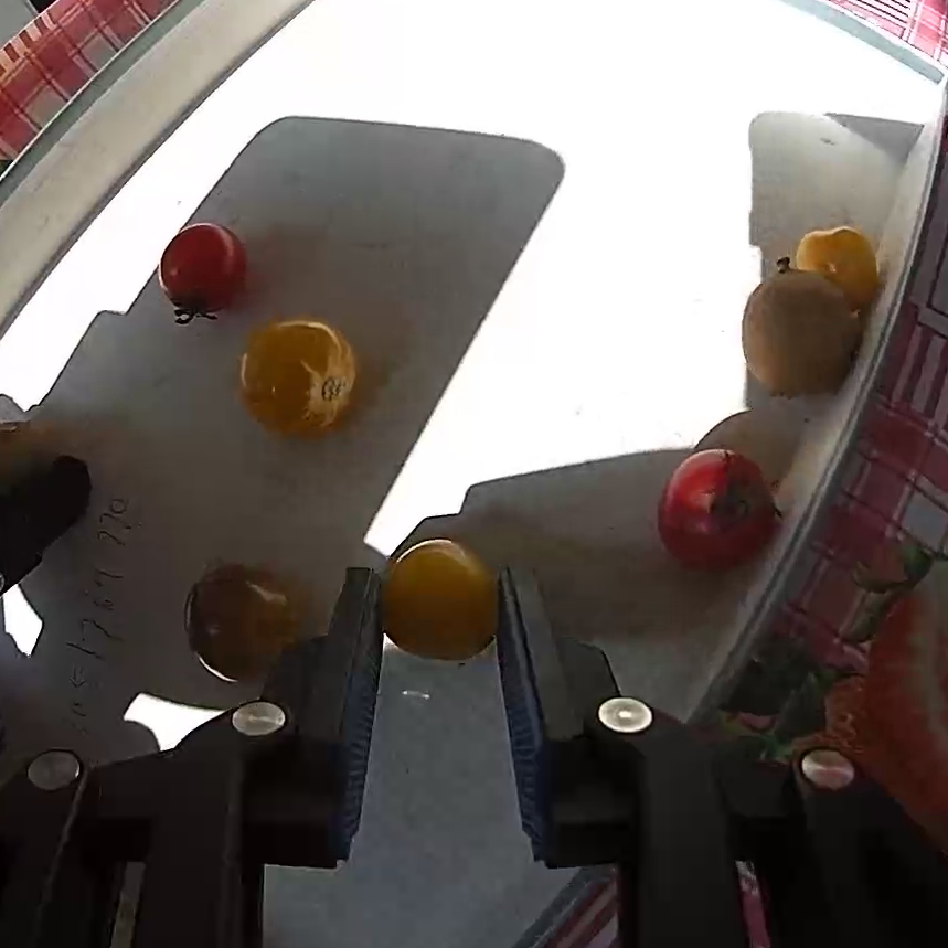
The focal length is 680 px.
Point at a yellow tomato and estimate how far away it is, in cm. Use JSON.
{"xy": [300, 365], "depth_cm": 13.0}
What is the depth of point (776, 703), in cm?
11.4
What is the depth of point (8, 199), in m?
0.159
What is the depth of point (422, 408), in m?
0.145
